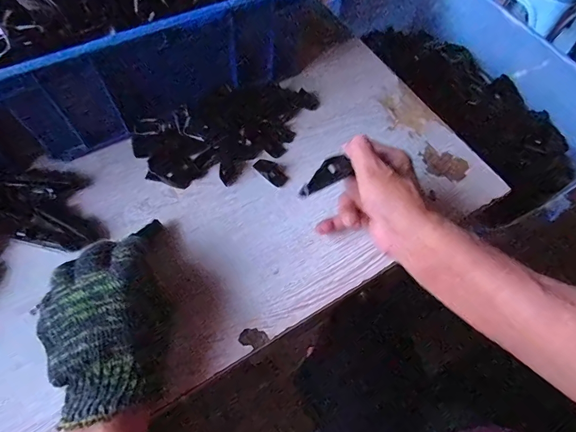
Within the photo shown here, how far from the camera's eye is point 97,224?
38.5 cm

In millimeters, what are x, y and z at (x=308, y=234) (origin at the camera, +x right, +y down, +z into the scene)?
(22, 20, 396)

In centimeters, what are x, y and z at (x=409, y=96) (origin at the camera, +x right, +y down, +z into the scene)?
(16.3, -16.0, 49.1)

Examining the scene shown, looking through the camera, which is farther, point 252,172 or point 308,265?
point 252,172

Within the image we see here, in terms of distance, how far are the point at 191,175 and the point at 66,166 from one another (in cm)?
13.7

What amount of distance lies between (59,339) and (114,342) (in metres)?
0.04

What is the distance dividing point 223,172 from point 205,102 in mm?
91

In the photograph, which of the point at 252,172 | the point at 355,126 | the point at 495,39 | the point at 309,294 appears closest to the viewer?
the point at 309,294

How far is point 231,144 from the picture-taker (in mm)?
433

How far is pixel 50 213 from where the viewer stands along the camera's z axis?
1.251 feet

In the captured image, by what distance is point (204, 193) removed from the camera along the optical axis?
41.3cm

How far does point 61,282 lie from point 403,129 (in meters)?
0.41

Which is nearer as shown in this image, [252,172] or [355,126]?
[252,172]

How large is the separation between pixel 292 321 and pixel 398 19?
69.1 cm

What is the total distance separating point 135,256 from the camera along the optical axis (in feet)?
1.02

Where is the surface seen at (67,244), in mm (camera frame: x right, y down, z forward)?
(-223, 29, 370)

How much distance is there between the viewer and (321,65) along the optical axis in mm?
506

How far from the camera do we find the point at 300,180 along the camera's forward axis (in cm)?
42.6

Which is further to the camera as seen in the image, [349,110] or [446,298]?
[349,110]

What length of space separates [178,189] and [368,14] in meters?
0.59

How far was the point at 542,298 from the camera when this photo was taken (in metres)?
0.28

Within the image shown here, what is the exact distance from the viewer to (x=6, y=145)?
1.260ft

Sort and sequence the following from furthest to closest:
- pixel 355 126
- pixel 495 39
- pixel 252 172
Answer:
pixel 495 39 → pixel 355 126 → pixel 252 172
